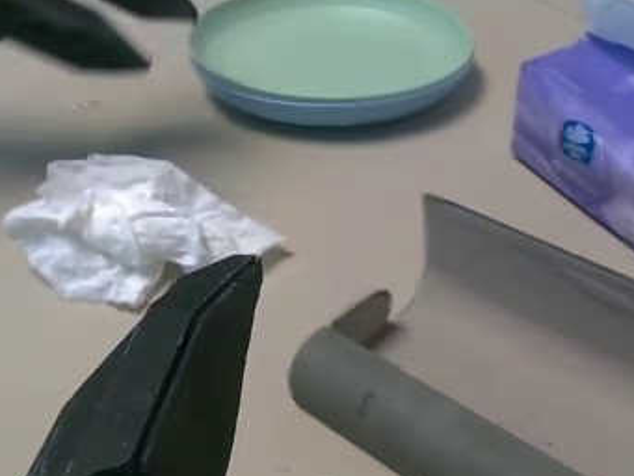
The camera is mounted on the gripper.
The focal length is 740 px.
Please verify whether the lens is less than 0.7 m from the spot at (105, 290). Yes.
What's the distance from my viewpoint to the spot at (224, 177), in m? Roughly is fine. About 0.40 m.
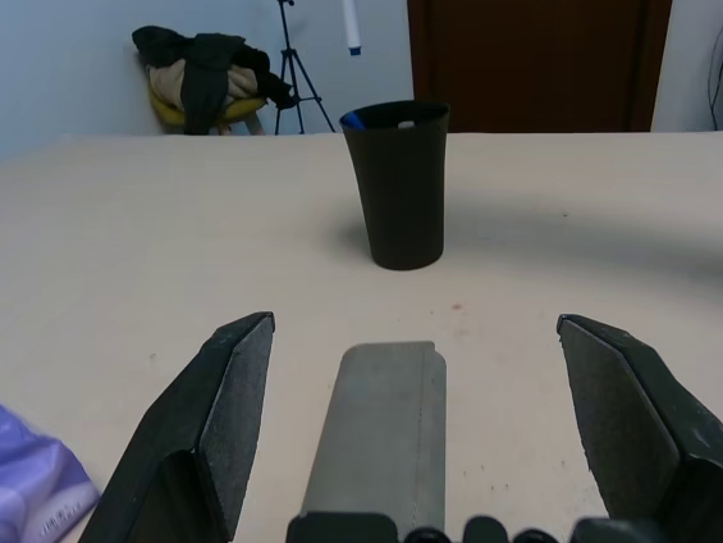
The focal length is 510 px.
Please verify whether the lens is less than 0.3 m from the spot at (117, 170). No.
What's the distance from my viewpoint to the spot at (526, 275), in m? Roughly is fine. About 0.36 m.
